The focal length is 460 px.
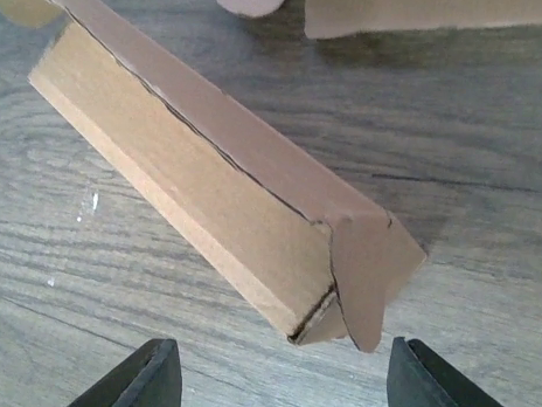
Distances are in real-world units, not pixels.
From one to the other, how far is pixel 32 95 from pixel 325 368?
30.7cm

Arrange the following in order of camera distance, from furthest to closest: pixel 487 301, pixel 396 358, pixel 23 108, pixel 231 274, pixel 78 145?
pixel 23 108, pixel 78 145, pixel 487 301, pixel 231 274, pixel 396 358

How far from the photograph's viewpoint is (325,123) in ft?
0.83

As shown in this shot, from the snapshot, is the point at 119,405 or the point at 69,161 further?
the point at 69,161

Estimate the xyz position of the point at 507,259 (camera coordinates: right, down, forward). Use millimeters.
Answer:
(107, 25, 204)

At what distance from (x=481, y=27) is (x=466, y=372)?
0.553 ft

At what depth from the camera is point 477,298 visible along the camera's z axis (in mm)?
205

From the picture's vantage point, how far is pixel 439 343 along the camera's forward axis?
0.683 ft

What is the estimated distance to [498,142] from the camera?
21.5 centimetres

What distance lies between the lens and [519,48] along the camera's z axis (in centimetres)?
22.0

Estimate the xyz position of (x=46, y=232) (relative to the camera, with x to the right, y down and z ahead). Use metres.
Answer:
(-0.161, 0.020, 0.326)

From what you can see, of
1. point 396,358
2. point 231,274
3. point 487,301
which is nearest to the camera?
point 396,358

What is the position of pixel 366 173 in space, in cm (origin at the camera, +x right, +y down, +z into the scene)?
(5.0, -1.6, 23.8)

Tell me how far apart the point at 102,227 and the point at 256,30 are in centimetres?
16.3

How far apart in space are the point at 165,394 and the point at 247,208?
78 millimetres

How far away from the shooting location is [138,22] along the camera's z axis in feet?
1.09

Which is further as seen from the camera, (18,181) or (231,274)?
(18,181)

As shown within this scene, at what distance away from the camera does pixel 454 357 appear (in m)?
0.20

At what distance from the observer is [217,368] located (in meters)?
0.25

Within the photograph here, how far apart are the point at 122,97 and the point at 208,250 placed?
79mm

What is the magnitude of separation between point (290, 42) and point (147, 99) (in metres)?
0.12

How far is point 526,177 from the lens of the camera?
0.679ft

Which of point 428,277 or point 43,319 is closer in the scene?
point 428,277
